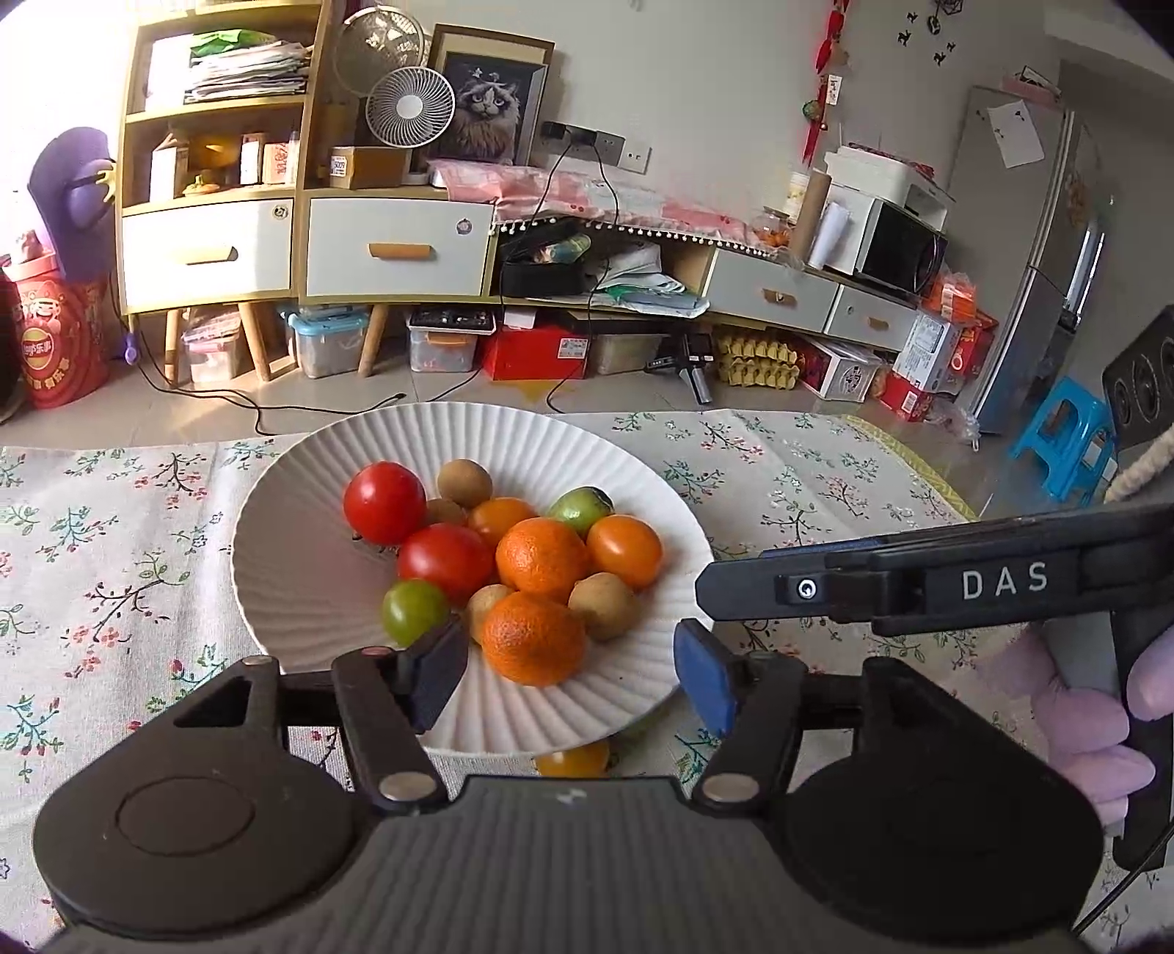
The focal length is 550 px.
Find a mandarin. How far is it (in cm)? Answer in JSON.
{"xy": [532, 637], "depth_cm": 17.9}
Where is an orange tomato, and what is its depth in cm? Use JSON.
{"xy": [624, 551], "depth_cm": 22.8}
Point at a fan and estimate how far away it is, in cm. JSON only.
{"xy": [409, 109], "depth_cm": 85.6}
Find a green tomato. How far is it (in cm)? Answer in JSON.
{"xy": [415, 609], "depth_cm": 19.4}
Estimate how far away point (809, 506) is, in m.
0.37
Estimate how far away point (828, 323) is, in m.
1.44
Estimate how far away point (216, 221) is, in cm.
74.5
